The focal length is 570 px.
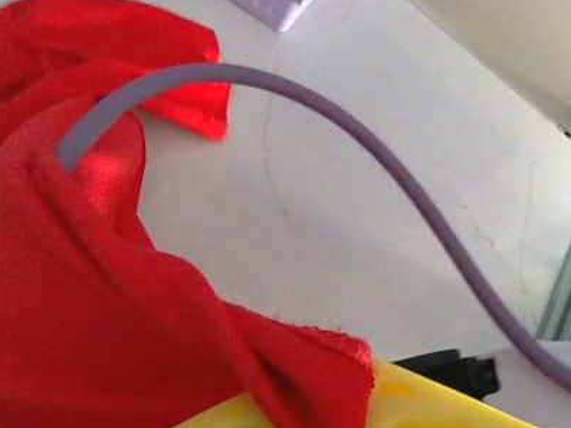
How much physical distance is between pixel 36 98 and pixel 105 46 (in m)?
0.067

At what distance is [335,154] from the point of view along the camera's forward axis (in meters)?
0.493

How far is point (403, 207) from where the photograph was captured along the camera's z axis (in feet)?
1.616

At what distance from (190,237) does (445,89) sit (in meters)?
0.312

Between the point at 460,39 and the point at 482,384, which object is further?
the point at 460,39

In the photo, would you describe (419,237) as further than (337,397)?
Yes

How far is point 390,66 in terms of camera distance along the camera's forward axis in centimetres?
55.6

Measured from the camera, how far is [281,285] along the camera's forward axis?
430 millimetres

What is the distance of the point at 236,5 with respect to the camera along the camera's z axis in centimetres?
52.2

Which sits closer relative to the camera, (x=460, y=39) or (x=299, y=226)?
(x=299, y=226)

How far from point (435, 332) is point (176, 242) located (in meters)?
0.217

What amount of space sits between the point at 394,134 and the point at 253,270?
0.196 m

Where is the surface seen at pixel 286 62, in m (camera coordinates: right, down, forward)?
(0.002, -0.140, 0.516)

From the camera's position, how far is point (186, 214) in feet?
1.407

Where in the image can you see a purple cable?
(435, 221)

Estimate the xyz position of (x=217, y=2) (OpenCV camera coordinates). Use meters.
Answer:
(-0.062, -0.195, 0.517)

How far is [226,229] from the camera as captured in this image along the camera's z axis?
434 millimetres

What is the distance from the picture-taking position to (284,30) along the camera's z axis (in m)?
0.528

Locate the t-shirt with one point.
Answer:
(10, 310)
